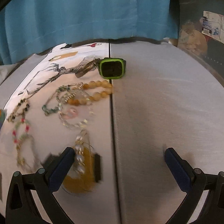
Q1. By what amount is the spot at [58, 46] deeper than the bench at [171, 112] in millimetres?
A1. 315 mm

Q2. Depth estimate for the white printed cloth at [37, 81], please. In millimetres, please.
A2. 239 mm

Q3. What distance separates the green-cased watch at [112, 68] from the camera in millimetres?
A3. 189 mm

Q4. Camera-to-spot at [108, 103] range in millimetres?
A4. 161 mm

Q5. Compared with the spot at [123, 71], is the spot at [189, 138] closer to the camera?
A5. yes

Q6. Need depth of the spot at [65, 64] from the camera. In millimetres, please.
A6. 284 mm

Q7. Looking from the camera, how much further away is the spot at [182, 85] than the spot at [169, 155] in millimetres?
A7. 97 mm

